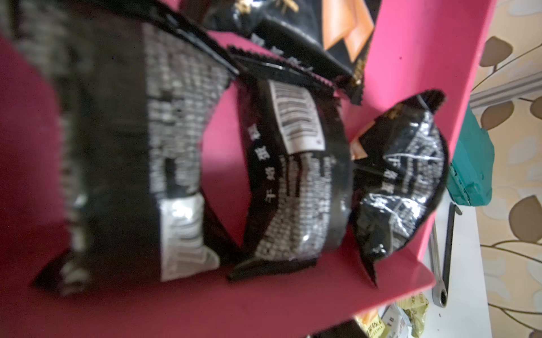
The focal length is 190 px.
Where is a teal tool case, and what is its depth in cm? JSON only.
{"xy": [471, 167], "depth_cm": 37.2}
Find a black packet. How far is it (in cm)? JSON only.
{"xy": [292, 129], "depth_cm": 6.0}
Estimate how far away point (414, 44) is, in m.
0.11
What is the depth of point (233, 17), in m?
0.05
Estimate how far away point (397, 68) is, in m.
0.11
